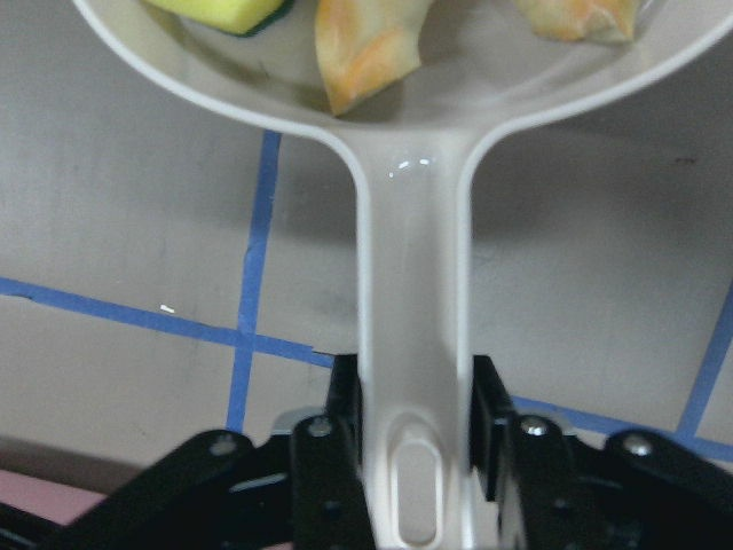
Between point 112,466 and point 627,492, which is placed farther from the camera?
point 112,466

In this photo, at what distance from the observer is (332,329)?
0.906 feet

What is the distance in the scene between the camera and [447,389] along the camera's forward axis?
0.142 meters

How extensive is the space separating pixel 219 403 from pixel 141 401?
0.141 feet

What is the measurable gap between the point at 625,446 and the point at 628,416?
0.187 metres

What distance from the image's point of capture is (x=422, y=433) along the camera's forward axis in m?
0.143

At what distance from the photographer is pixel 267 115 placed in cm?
15.7

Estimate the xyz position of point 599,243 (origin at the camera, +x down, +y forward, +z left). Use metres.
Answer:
(-0.015, 0.257, -0.111)

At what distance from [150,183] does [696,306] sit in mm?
280

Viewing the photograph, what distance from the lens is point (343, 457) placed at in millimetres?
97

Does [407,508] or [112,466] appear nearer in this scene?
[407,508]

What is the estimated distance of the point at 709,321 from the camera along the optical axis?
258 millimetres

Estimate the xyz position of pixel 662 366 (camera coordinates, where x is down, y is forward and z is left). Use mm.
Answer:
(46, 263, -145)

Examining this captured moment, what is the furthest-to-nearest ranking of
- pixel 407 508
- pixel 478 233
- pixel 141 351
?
pixel 141 351 → pixel 478 233 → pixel 407 508

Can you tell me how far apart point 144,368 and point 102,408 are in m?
0.033

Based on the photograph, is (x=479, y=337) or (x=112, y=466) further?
(x=112, y=466)

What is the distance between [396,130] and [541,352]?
158 millimetres

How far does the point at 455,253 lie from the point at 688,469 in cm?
7.2

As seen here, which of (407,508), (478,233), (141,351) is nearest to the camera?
(407,508)

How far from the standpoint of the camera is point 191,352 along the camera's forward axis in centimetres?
28.4

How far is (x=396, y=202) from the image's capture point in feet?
0.481

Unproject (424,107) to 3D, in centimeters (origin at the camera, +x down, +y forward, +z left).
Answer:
(-5.6, 17.7, -1.8)

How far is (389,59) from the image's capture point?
0.173 meters
